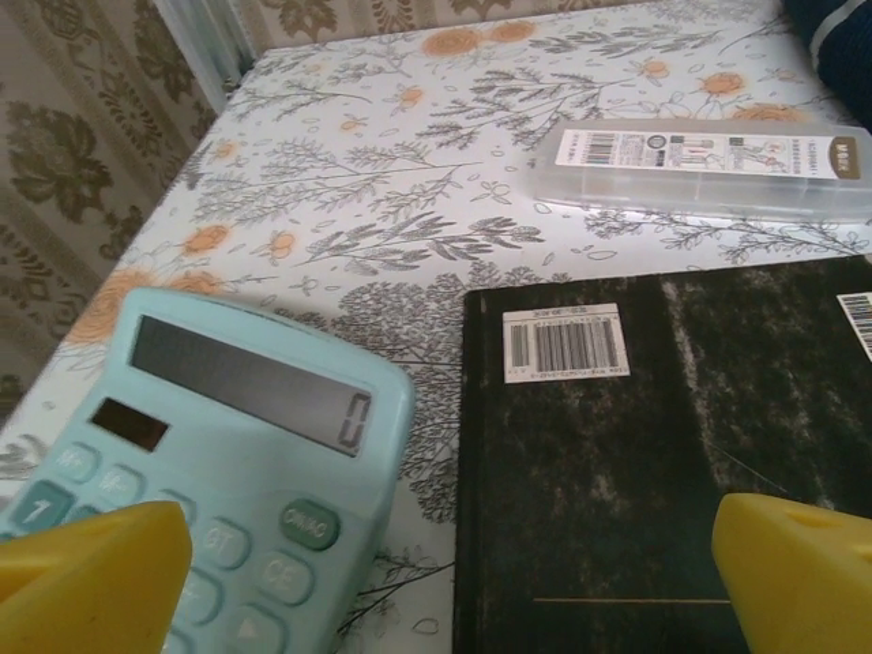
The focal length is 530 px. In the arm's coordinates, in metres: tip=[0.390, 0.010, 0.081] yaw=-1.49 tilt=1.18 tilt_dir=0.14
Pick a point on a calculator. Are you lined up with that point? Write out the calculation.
Calculator: pixel (220, 436)
Going straight down, the gripper lands at: (483, 599)
Offset right in the picture ≈ -0.078 m
Offset up in the picture ≈ 0.048 m
Picture right, in the arm's axes = (cos(yaw), sin(yaw)) = (cos(-1.49), sin(-1.49)) = (0.081, -0.997)
Picture up, in the arm's axes = (-sin(yaw), cos(yaw)) = (0.997, 0.081)
Move = offset right × picture right + offset up × picture up = -0.078 × (0.081, -0.997) + 0.048 × (0.997, 0.081) = (0.042, 0.082) m
Goal = tip + move = (0.390, 0.010) + (0.042, 0.082) = (0.432, 0.092) m
Distance to move = √(0.042² + 0.082²) = 0.092 m
Lined up (within 0.02 m)? 0.092 ≥ 0.02, so no
